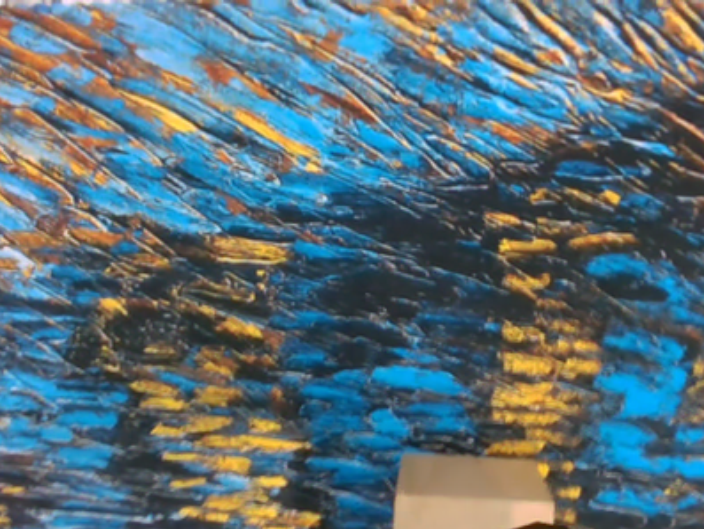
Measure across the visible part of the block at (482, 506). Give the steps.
Actual size ≈ 5.7 cm
Endpoints: (395, 503), (553, 509)
Size in pixels = √((553 - 395)² + (509 - 503)²) = 158 px
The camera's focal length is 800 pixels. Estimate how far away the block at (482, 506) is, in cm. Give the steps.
Depth = focal length · actual size / size in pixels = 800 · 5.7 / 158 = 28.9 cm
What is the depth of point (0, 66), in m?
0.335
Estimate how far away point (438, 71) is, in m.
0.331
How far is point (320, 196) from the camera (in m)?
0.338
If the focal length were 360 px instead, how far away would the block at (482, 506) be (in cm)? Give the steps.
Depth = focal length · actual size / size in pixels = 360 · 5.7 / 158 = 13.0 cm
